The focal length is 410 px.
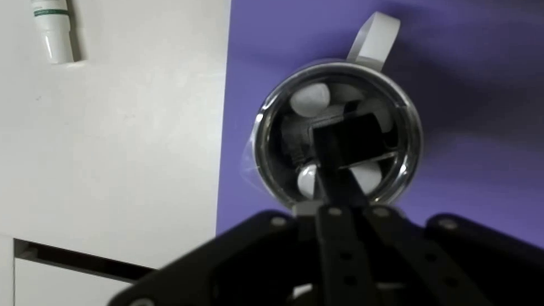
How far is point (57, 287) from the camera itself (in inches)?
14.66

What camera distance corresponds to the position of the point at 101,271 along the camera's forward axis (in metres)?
0.37

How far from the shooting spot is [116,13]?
0.30m

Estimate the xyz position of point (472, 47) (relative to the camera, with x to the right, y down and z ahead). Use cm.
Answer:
(13.8, -7.3, 28.4)

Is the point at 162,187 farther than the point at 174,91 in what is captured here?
Yes

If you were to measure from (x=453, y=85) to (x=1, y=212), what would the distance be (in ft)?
1.27

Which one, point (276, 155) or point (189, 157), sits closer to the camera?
point (276, 155)

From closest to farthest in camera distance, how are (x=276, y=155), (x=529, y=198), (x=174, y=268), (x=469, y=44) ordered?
(x=174, y=268) < (x=276, y=155) < (x=469, y=44) < (x=529, y=198)

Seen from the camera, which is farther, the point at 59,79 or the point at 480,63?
the point at 59,79

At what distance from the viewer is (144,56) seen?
309mm

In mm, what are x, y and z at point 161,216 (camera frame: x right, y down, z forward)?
(-93, 54, 343)

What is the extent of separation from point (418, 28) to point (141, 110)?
215 mm

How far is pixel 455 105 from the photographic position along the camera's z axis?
11.60 inches

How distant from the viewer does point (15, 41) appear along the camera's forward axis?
0.32 meters

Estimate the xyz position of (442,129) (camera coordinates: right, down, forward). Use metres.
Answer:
(0.124, -0.017, 0.300)

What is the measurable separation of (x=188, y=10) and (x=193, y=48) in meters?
0.03

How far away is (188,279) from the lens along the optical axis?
95mm

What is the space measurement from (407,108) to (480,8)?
130mm

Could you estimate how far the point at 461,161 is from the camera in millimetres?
305

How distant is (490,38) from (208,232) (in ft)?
0.84

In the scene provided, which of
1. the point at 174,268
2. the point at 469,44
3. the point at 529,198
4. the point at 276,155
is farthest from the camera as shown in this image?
the point at 529,198

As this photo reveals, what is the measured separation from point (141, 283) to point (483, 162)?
0.922ft

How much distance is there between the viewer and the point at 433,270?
94 millimetres
